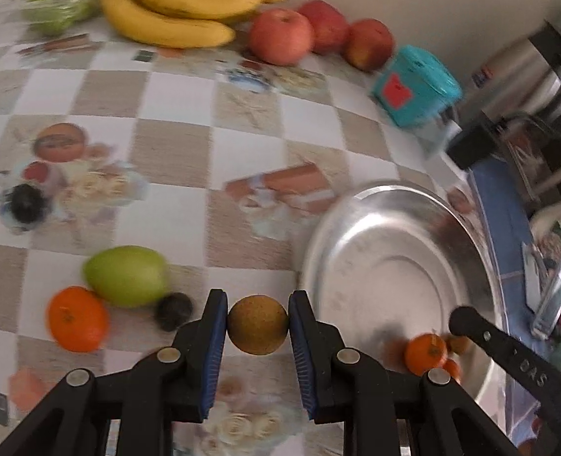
- Would you say the dark fruit at <173, 311> lies more than 7.7 centimetres from where the camera is?
- yes
- What's the z-distance of the green pear-like fruit at <126, 276> from the camera? Round it. Say it as you would aloud.
- fifteen centimetres
- Need depth of the surface at <88, 151> from the camera. Round it. Say it as you would aloud.
- twenty centimetres
- Determine the distance from the dark fruit at <173, 311> to the checked bench at <175, 147>. Round it. Say it as you would aloud.
- thirteen centimetres
- Which of the checked bench at <175, 147> and the round tan-brown fruit at <257, 325> is at the greater distance from the camera?
- the checked bench
